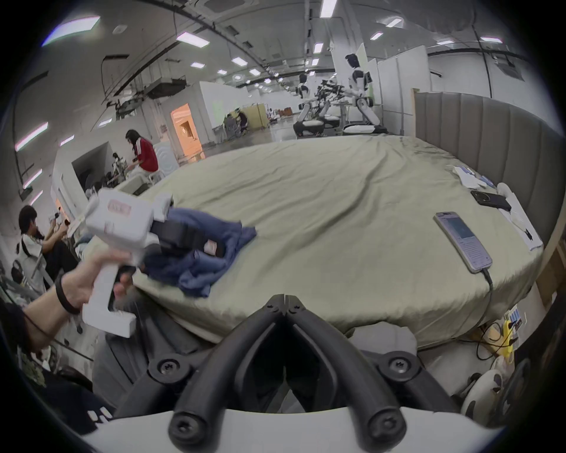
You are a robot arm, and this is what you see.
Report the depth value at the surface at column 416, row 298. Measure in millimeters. 152
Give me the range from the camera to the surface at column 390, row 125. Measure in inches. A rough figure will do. 111
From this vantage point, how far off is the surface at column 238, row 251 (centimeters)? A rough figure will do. 27
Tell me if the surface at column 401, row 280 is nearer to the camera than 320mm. yes
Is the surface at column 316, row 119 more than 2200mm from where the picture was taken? yes
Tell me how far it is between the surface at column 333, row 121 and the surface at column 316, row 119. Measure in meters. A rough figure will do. 0.80
